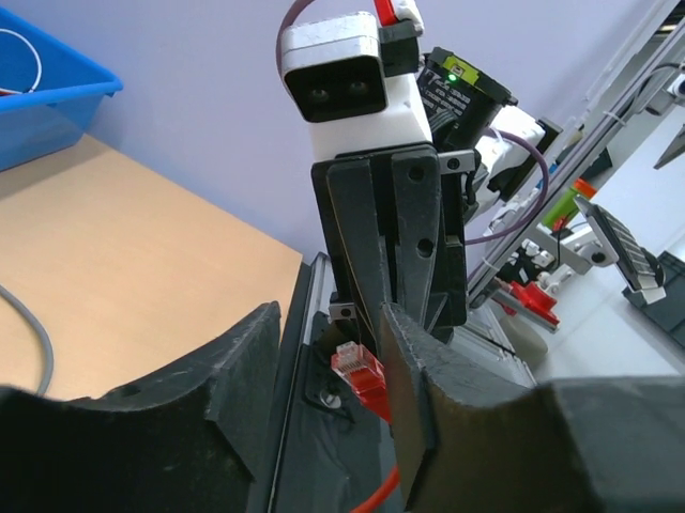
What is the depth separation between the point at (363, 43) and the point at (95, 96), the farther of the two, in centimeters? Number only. 44.9
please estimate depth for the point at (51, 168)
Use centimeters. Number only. 59.2
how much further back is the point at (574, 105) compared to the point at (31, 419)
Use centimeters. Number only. 72.7
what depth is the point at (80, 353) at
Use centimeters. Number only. 39.3
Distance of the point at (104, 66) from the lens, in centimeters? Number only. 69.9
